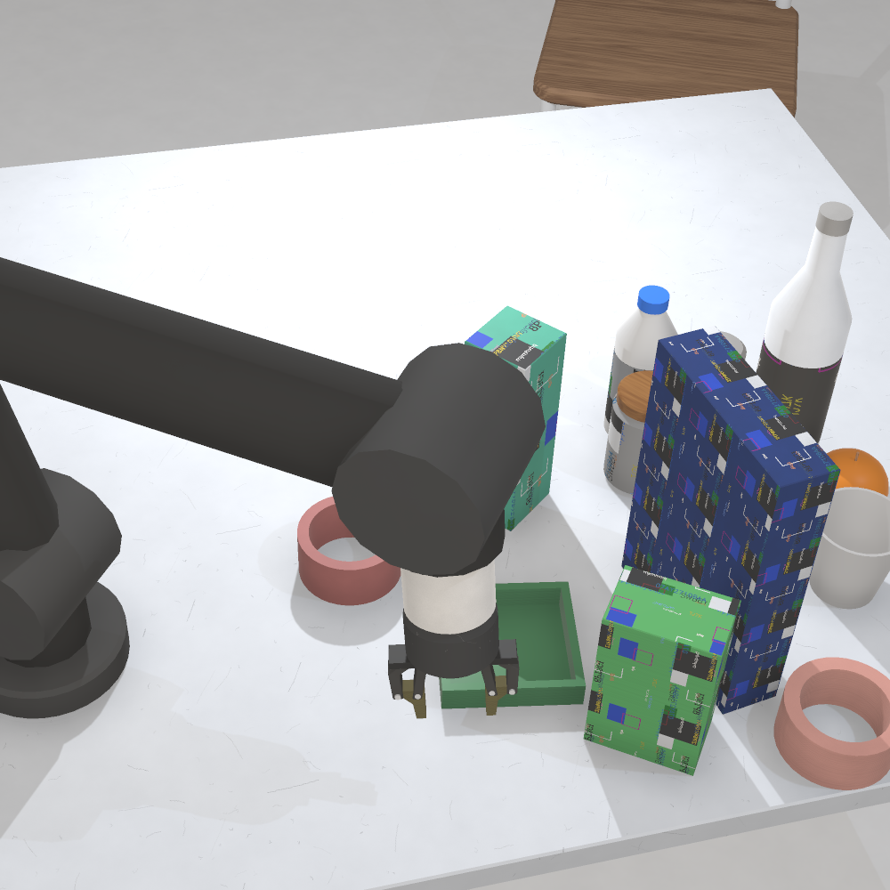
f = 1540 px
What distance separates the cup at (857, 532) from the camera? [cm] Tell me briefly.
145 cm.

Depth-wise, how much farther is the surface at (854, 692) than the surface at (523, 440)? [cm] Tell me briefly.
Around 29 cm deeper.

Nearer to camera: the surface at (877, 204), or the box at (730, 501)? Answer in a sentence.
The closer one is the box at (730, 501).

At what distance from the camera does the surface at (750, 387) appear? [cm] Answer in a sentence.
I'd estimate 123 cm.

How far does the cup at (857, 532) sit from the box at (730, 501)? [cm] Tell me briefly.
roughly 28 cm

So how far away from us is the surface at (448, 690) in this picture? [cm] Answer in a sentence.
That's 131 cm.

